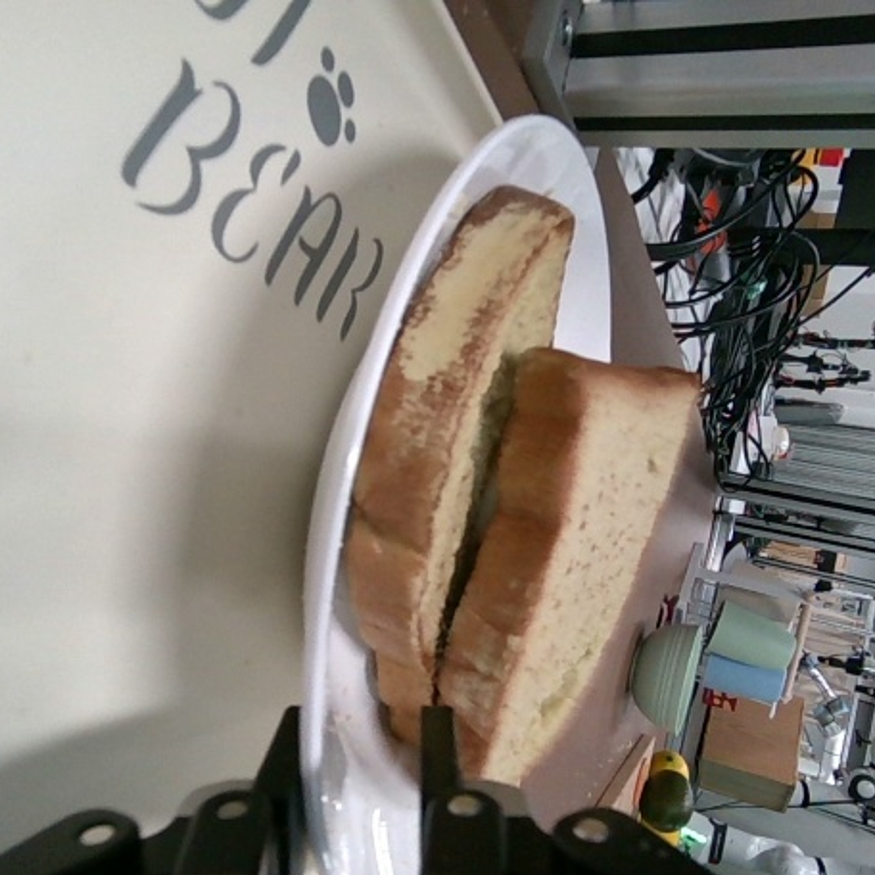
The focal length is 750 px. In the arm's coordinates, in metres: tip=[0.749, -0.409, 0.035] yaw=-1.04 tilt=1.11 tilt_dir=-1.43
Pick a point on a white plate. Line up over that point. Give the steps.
White plate: at (361, 778)
Going straight down, the gripper lands at: (335, 736)
Gap right in the image: about 0.003 m
Gap up in the image: about -0.015 m
Image right, in the arm's axes = (cos(yaw), sin(yaw)) = (cos(-1.04), sin(-1.04)) = (0.506, -0.862)
Image up, in the arm's axes = (-sin(yaw), cos(yaw)) = (0.862, 0.506)
Move = gap right * image right + gap up * image up = 0.003 * (0.506, -0.862) + (-0.015) * (0.862, 0.506) = (-0.011, -0.010) m
New position = tip + move = (0.749, -0.409) + (-0.011, -0.010) = (0.738, -0.419) m
Distance to move = sqrt((-0.011)^2 + (-0.010)^2) = 0.015 m
Lined up already (within 0.02 m)? 0.015 < 0.02, so yes
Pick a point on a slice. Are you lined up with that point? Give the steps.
Slice: at (490, 302)
Going straight down, the gripper lands at: (335, 736)
Gap right in the image: about 0.033 m
Gap up in the image: about 0.093 m
Image right, in the arm's axes = (cos(yaw), sin(yaw)) = (cos(-1.04), sin(-1.04)) = (0.506, -0.862)
Image up, in the arm's axes = (-sin(yaw), cos(yaw)) = (0.862, 0.506)
Move = gap right * image right + gap up * image up = 0.033 * (0.506, -0.862) + 0.093 * (0.862, 0.506) = (0.097, 0.019) m
New position = tip + move = (0.749, -0.409) + (0.097, 0.019) = (0.846, -0.390) m
Distance to move = sqrt(0.097^2 + 0.019^2) = 0.099 m
Lined up (within 0.02 m)? 0.099 >= 0.02, so no
